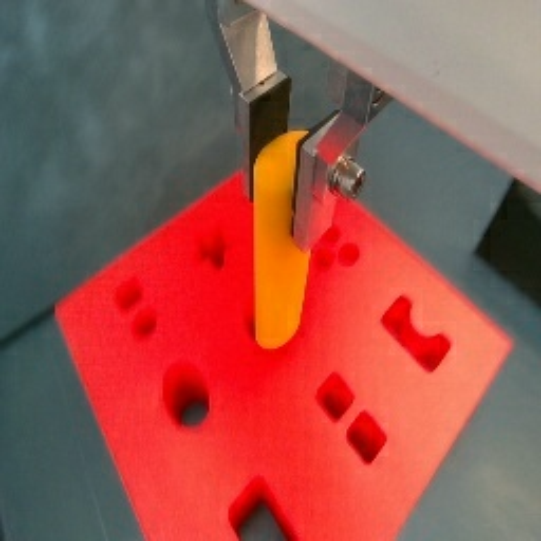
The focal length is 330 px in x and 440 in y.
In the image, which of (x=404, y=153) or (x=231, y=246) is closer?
(x=231, y=246)

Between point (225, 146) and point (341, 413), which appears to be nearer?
point (341, 413)

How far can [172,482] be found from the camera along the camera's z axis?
186 mm

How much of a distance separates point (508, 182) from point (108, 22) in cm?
43.6

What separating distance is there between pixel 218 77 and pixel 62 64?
0.485ft

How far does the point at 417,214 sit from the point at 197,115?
24.6 cm

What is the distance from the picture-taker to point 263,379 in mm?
214

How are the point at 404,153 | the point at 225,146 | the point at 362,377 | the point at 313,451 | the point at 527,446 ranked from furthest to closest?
the point at 404,153 → the point at 225,146 → the point at 527,446 → the point at 362,377 → the point at 313,451

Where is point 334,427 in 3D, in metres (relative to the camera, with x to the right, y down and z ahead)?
(0.042, 0.070, 0.197)

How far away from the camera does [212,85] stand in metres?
0.35

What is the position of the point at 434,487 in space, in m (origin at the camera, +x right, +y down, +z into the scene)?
(0.118, 0.111, 0.226)

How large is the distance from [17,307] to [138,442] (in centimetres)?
17.7

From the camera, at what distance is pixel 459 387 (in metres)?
0.21

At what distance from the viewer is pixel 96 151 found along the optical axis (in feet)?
1.01

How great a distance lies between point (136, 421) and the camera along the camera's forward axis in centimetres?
20.3

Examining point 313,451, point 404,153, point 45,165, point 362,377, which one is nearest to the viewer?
point 313,451

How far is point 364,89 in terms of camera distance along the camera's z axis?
9.1 cm

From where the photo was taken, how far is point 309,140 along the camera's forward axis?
106 mm

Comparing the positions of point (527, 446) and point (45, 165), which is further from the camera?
point (45, 165)

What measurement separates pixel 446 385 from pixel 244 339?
0.434ft

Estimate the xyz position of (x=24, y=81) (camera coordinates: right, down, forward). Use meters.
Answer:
(-0.207, -0.124, 0.282)

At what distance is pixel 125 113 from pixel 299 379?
25.3cm

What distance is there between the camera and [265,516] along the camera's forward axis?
0.22m
